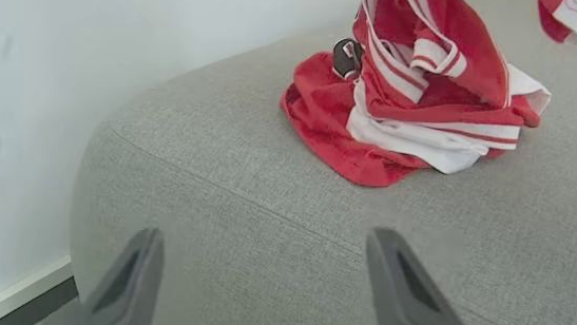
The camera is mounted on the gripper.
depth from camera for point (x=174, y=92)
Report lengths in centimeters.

Maybe 47.2 cm.

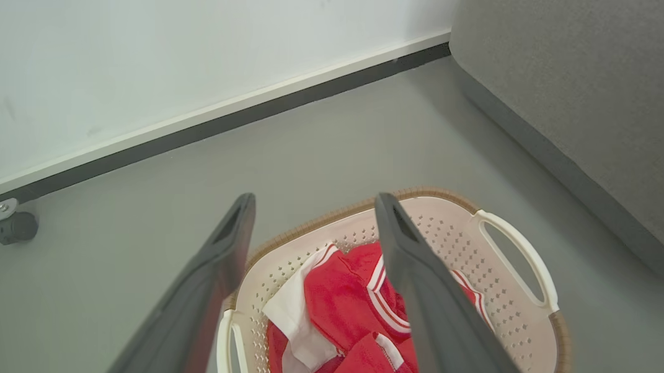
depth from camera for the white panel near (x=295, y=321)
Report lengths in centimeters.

Maybe 34.8 cm.

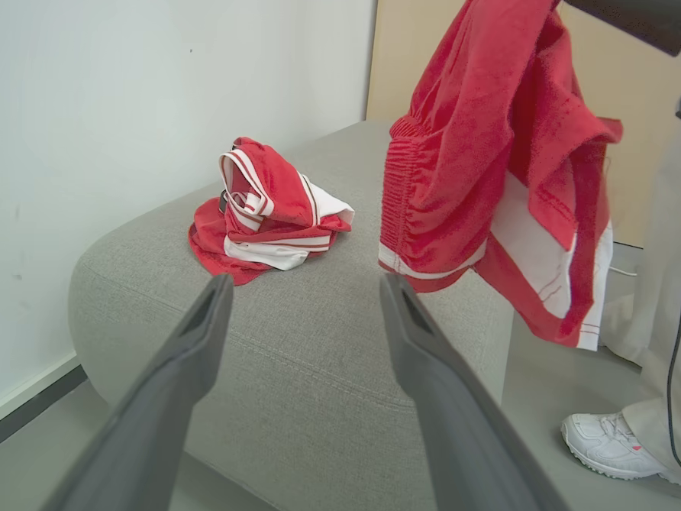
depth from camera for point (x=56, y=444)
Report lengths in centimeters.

Maybe 53.3 cm.

